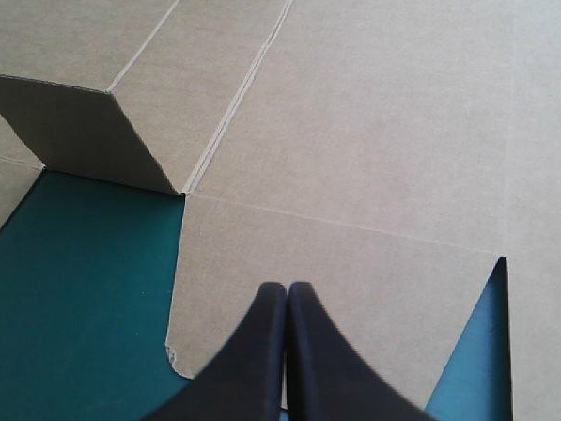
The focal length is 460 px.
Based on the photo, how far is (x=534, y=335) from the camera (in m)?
0.23

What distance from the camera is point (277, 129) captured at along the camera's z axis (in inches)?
12.39

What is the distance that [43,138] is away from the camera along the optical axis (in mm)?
271

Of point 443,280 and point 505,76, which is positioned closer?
point 443,280

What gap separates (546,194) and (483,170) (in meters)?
0.04

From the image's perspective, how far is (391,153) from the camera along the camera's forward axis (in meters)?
0.30

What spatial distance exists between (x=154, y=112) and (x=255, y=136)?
7.8 cm

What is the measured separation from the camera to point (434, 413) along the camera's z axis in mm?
212

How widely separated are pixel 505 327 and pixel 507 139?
127 millimetres

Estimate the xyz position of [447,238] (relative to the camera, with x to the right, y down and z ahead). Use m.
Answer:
(0.093, 0.015, 0.260)

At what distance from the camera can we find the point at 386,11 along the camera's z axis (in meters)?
0.38

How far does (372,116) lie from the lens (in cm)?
31.6

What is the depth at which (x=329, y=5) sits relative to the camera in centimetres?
39.2

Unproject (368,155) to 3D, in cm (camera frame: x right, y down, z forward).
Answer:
(5.7, -3.5, 29.7)

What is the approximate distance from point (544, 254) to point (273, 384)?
226 millimetres

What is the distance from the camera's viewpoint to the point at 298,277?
0.824ft

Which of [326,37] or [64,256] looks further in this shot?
[326,37]

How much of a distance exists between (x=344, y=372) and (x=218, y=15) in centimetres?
37.6

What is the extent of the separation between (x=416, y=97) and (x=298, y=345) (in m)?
0.27

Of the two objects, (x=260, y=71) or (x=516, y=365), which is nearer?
(x=516, y=365)

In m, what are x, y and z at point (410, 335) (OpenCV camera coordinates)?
(0.063, 0.061, 0.231)
